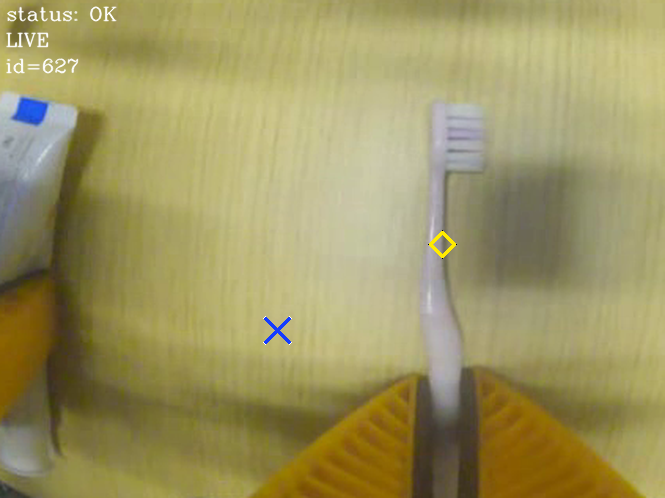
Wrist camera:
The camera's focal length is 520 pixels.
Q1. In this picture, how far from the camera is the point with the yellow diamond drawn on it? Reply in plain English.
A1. The camera is separated from the point with the yellow diamond drawn on it by 15.4 centimeters.

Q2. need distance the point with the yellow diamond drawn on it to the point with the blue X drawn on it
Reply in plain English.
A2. The straight-line distance between the point with the yellow diamond drawn on it and the point with the blue X drawn on it is 6.3 centimeters.

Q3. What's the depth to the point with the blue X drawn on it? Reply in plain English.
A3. The photo places the point with the blue X drawn on it at a depth of 17.0 centimeters.

